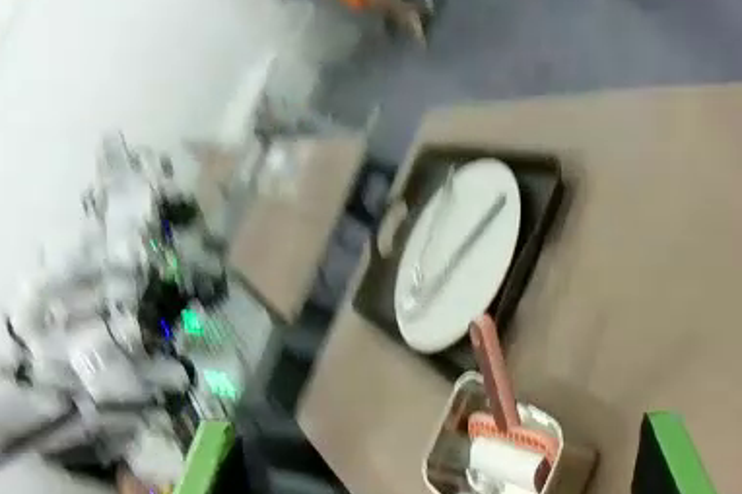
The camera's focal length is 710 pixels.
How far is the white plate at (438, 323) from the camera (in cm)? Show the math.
True size ≈ 25.5 cm
Opposite edges: (412, 345), (502, 164)
Size in pixels = √((502 − 412)² + (345 − 164)²) = 202 px
Depth = focal length × true size / size in pixels = 710 × 25.5 / 202 = 89.6 cm
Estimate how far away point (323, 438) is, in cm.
104.3
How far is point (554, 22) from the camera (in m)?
2.661
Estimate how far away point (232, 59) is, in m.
5.068
